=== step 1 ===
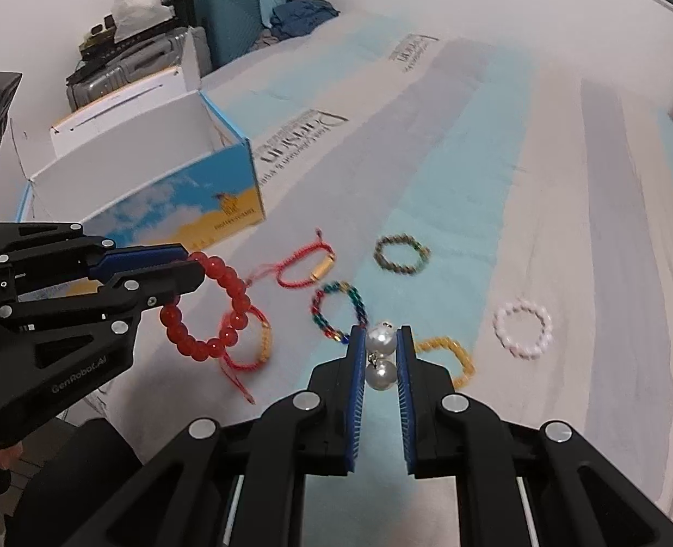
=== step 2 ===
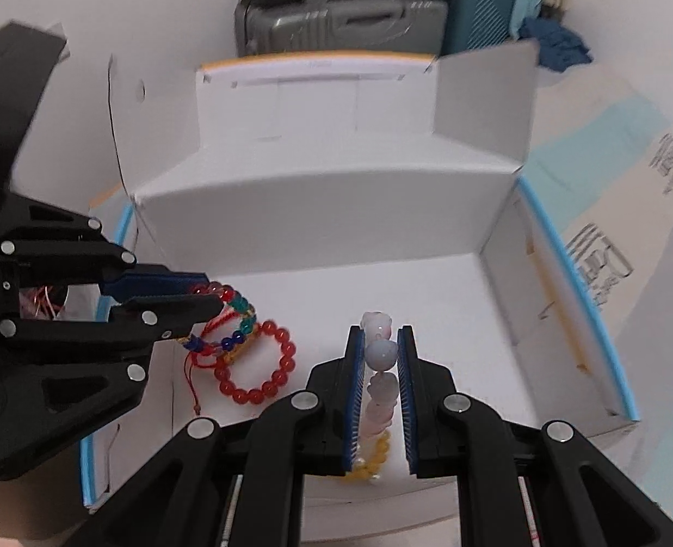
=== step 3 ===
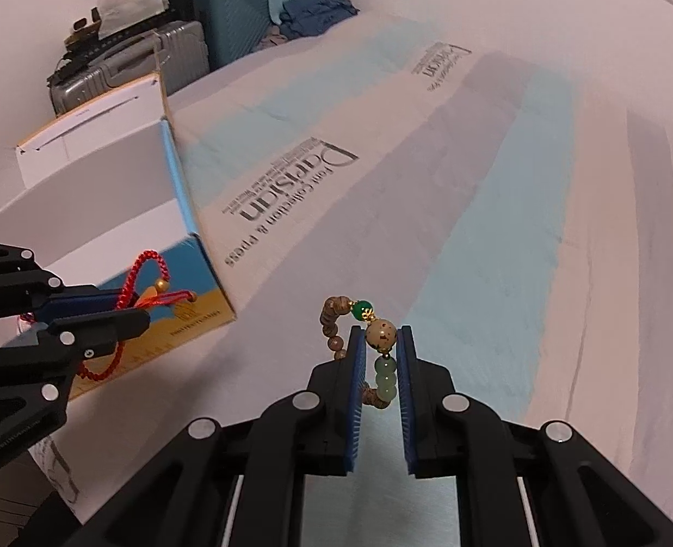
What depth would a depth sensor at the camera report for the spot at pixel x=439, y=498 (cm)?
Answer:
~21.8 cm
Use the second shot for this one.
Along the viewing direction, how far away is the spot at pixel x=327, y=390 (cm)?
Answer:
~8.6 cm
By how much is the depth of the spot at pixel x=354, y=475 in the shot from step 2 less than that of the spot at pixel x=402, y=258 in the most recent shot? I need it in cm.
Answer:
13.9 cm
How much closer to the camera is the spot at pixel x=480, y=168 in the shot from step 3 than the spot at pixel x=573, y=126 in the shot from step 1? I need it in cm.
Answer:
11.9 cm
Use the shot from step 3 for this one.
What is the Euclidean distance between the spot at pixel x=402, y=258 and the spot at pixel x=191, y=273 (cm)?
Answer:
~22.3 cm
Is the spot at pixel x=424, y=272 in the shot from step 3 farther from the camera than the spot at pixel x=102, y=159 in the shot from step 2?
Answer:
no
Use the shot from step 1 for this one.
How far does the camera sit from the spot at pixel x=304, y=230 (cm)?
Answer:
~40.9 cm
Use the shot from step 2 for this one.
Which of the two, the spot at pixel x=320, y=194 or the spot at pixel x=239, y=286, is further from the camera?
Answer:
the spot at pixel x=239, y=286
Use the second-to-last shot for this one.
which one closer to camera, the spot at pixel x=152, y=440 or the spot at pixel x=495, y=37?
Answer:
the spot at pixel x=152, y=440
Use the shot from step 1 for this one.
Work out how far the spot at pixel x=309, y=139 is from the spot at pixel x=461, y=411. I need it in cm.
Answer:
~54.8 cm
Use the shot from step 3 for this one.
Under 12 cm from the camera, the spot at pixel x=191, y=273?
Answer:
no
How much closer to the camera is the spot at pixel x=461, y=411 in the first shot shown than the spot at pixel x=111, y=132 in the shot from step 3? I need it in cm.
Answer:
40.2 cm
